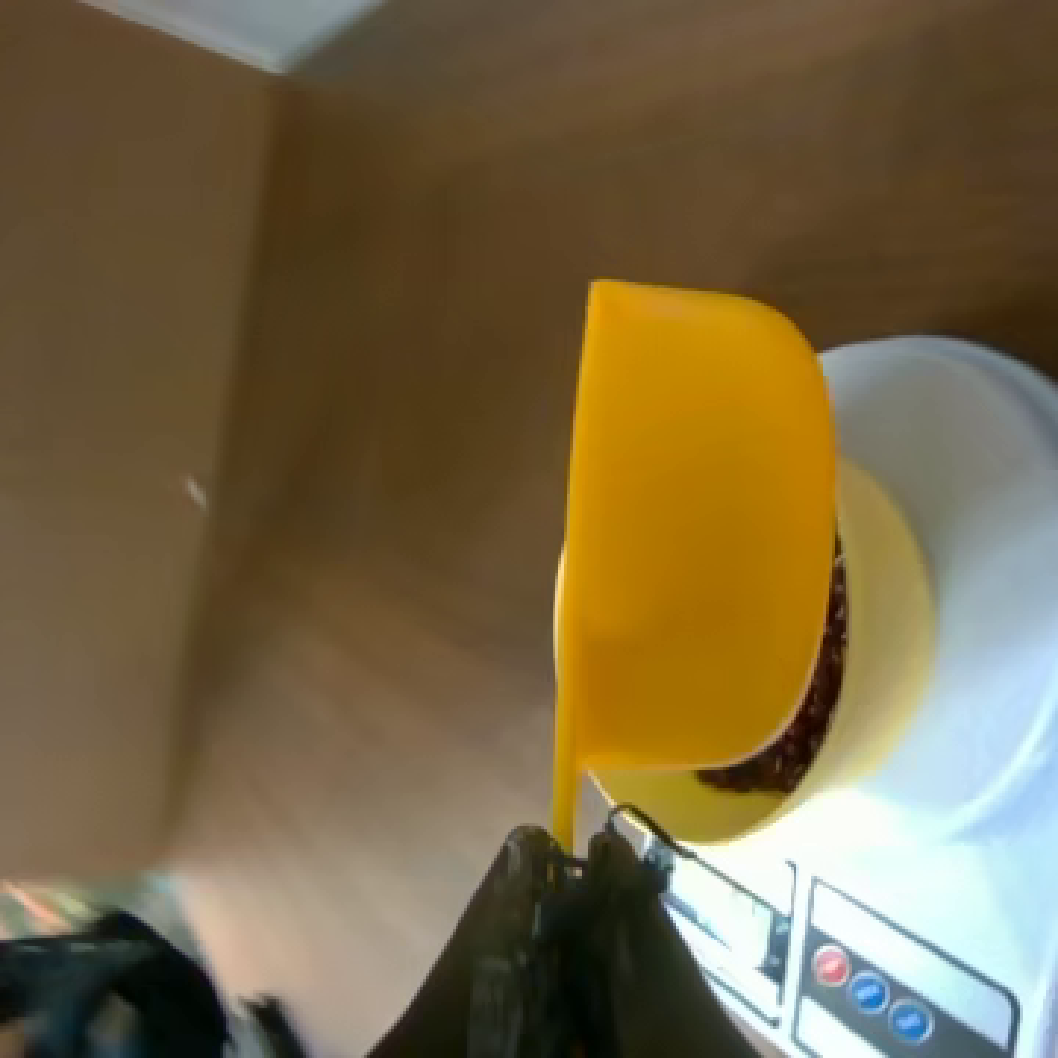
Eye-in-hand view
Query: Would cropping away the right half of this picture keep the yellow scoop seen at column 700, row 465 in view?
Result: No.
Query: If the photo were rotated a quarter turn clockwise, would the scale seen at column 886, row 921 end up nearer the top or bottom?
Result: Bottom.
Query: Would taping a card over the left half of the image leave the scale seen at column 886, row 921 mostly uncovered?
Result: Yes.
